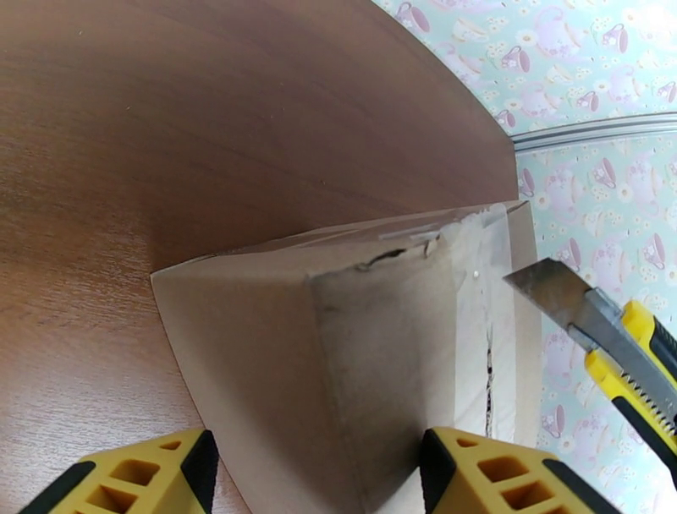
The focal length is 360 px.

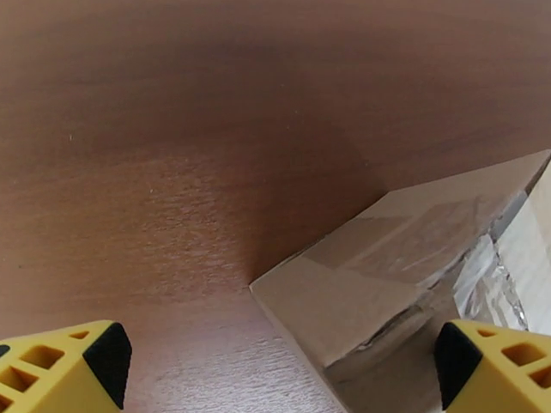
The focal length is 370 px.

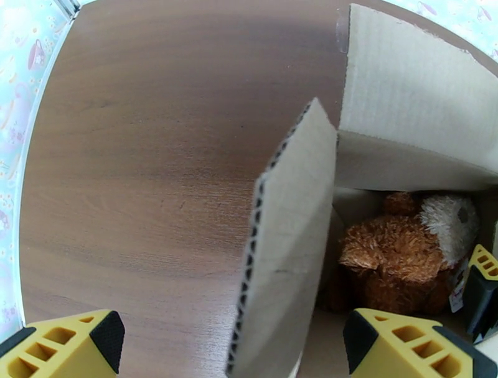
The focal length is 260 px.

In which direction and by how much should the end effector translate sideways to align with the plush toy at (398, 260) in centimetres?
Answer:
13.7 centimetres right, approximately.
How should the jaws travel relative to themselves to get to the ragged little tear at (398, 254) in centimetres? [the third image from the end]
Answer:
1.5 centimetres right, 5.0 centimetres up and 1.3 centimetres forward, gripper frame.
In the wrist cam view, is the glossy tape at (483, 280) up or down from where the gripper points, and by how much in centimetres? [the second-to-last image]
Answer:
0.8 centimetres up in the wrist view.
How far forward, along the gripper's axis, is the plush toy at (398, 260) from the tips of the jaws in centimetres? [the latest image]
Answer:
Roughly 8.0 centimetres ahead of the tips.
